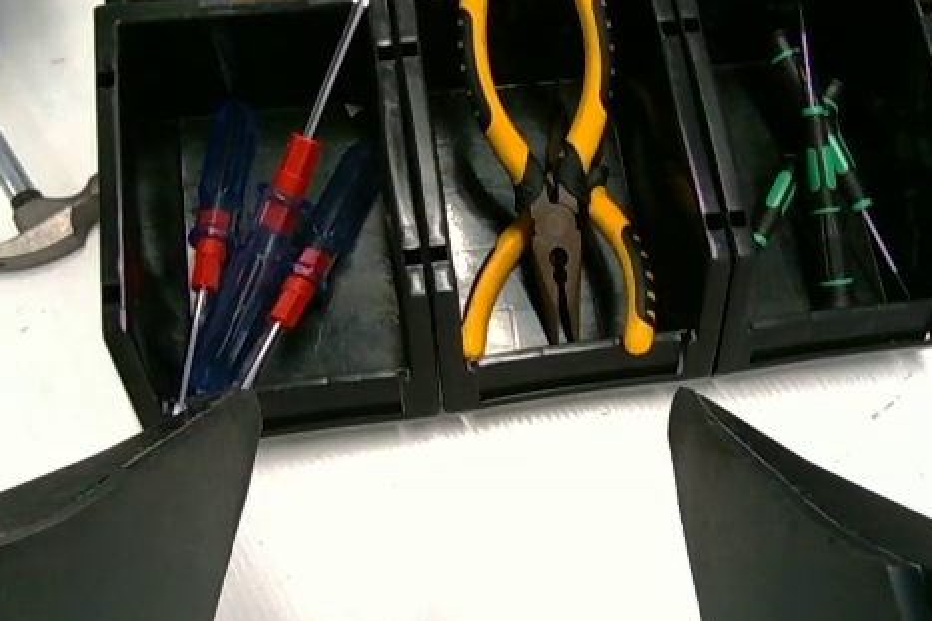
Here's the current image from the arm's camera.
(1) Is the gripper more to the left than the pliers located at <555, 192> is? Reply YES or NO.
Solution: YES.
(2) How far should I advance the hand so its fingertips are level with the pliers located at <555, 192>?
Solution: 0.182 metres.
